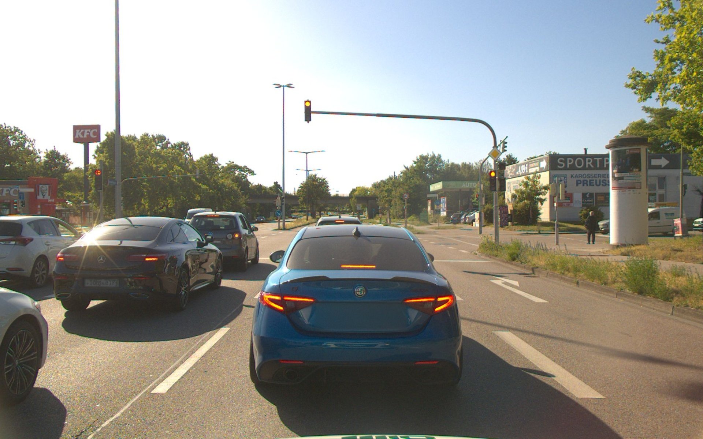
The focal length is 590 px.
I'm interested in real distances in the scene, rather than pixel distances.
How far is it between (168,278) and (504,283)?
829cm

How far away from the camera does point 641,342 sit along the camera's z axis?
24.7 feet

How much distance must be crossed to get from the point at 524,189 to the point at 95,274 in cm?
4894

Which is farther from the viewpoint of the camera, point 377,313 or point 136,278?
point 136,278

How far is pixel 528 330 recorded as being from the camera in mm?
8146

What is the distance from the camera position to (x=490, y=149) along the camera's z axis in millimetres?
24629

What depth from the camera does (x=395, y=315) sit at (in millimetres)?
4564

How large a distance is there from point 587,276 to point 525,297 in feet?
10.5

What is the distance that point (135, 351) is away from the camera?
6561mm

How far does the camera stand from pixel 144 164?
7139 cm

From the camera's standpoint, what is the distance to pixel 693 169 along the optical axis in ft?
55.1

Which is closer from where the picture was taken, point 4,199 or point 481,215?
point 481,215

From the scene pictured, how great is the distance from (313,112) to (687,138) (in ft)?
45.0

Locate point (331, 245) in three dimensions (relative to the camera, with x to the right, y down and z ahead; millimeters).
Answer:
(-221, 244, 5056)

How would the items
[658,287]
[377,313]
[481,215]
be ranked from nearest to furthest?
[377,313]
[658,287]
[481,215]

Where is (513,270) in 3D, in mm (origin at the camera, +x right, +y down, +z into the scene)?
(4600, 1546, 17387)

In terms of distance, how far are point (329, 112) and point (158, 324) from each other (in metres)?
17.4

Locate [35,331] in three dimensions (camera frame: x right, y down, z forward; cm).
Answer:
(-268, 92, 491)

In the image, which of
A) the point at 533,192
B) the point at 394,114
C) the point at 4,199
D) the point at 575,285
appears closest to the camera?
the point at 575,285

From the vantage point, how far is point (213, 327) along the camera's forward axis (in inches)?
318

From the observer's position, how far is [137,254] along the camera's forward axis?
336 inches

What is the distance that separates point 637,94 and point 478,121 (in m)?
7.54

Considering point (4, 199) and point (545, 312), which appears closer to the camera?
point (545, 312)
